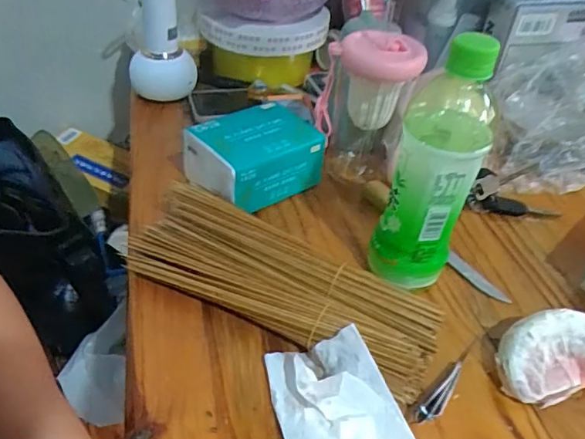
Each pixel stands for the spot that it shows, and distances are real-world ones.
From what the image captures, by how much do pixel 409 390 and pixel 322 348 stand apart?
0.226 ft

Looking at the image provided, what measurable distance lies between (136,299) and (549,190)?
455 mm

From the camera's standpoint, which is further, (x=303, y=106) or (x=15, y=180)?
(x=15, y=180)

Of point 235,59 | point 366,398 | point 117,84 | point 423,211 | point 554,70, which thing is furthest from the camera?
point 117,84

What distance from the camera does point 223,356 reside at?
39.4 centimetres

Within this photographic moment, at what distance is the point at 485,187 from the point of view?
1.848 feet

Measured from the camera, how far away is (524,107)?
1.992ft

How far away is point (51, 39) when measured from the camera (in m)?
0.911

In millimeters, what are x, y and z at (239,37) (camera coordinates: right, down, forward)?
(-68, -232, 659)

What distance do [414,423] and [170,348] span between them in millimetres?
187

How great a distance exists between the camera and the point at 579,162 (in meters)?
0.573

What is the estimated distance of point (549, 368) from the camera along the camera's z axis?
0.397 metres

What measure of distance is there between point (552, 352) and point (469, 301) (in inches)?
3.26

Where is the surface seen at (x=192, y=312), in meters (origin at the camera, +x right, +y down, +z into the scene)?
(-0.084, 0.078, 0.430)

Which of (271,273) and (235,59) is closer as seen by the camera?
(271,273)

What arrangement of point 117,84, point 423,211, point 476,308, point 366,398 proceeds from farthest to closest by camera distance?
1. point 117,84
2. point 476,308
3. point 423,211
4. point 366,398

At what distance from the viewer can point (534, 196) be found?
23.18 inches

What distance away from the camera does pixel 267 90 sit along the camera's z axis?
667mm

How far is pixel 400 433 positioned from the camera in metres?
0.353

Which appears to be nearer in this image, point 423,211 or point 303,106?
point 423,211

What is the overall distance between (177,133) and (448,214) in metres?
0.357

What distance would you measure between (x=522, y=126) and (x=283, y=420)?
41.7cm

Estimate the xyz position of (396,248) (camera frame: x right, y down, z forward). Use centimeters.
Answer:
(8.6, 2.4, 43.5)
